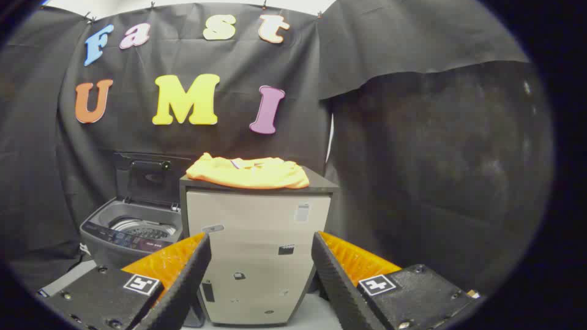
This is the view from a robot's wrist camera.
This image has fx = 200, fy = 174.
Question: Work out how far the drum at (143, 229) is from the camera's viewpoint.
Answer: Approx. 23.5 inches.

Question: Work out how far the black cloth wall at (418, 138) is from the camera's viewpoint.
Answer: Approx. 21.7 inches.

Question: Work out how far point (164, 206) is from the camera's viewpoint.
Answer: Approx. 25.5 inches.

